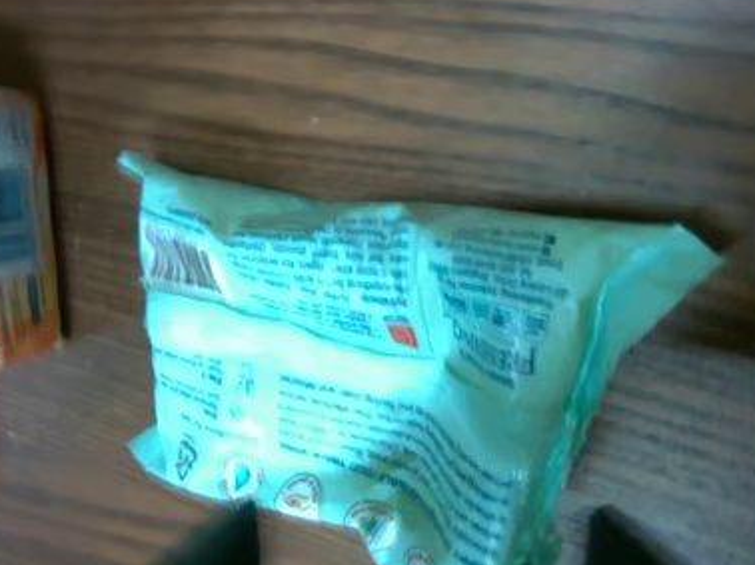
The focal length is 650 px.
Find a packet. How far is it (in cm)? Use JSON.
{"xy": [390, 340], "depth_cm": 11.6}
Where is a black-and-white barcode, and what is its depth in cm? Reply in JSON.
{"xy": [182, 262], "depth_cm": 13.8}
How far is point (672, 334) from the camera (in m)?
0.120
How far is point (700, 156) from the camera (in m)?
0.111
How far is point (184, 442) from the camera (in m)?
0.149
